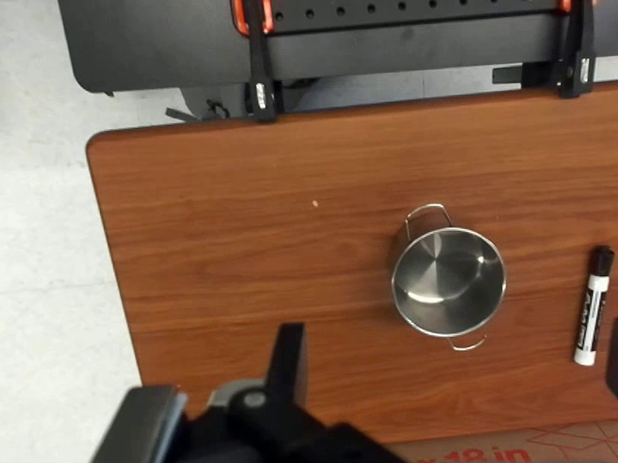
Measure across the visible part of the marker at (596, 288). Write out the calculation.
Real size ≈ 12.7 cm
Edge pixels: (582, 365), (604, 245)
Size in pixels = sqrt((604 - 582)^2 + (365 - 245)^2) = 122 px
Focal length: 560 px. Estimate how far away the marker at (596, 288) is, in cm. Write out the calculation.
Depth = focal length * real size / size in pixels = 560 * 12.7 / 122 = 58.3 cm
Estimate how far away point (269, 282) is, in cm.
53.4
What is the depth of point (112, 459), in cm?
9.5
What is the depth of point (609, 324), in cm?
56.5
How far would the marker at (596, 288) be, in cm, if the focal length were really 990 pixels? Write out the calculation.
Depth = focal length * real size / size in pixels = 990 * 12.7 / 122 = 103.1 cm
